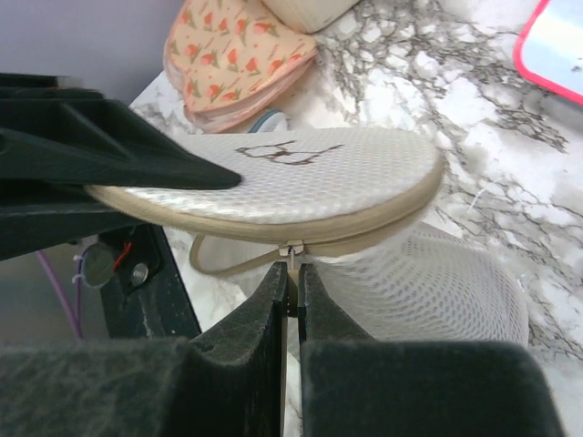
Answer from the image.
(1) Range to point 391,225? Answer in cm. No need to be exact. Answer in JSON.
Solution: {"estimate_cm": 15}
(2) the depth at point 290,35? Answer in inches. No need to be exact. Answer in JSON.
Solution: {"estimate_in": 19}
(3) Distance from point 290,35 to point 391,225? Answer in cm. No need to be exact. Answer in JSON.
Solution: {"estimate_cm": 41}
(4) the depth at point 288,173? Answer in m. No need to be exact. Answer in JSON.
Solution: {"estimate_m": 0.16}
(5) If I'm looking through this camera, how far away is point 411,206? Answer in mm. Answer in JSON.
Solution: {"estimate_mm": 148}
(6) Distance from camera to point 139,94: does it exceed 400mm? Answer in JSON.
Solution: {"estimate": true}
